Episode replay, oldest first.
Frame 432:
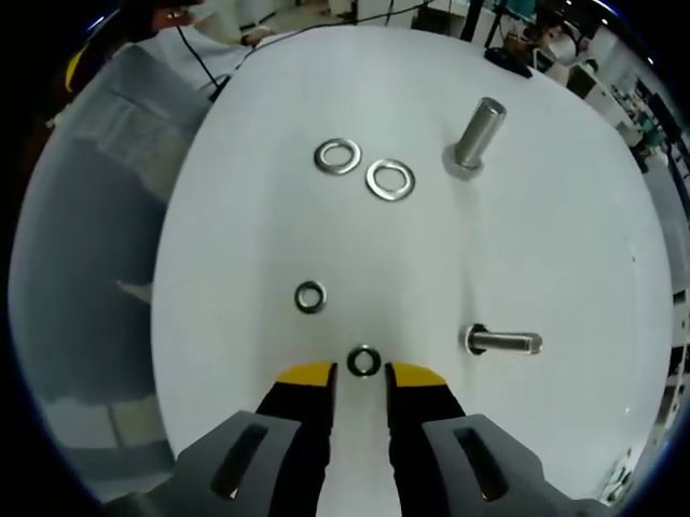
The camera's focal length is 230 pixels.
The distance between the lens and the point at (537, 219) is 14 centimetres.
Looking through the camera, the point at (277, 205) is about 15 centimetres away.
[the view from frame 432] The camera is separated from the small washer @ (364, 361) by 12 centimetres.
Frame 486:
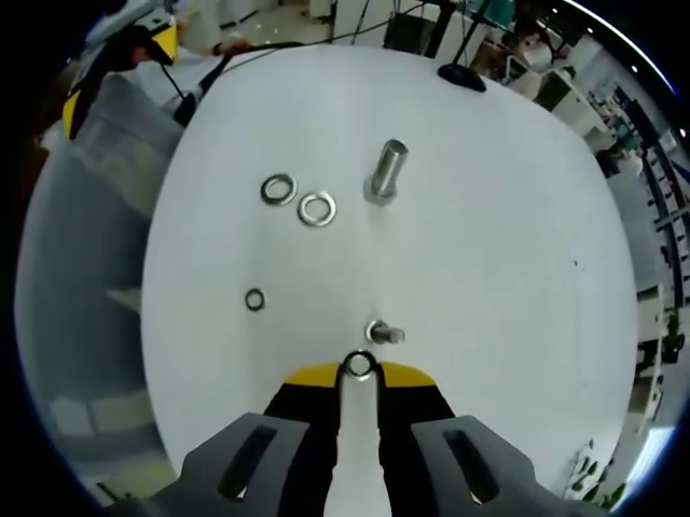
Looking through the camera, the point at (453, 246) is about 21 centimetres away.
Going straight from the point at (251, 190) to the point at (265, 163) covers 3 centimetres.
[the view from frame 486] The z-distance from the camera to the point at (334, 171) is 21 centimetres.
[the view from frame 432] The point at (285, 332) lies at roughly 13 centimetres from the camera.
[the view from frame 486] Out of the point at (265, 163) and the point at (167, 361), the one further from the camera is the point at (265, 163).
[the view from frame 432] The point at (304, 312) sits 13 centimetres from the camera.
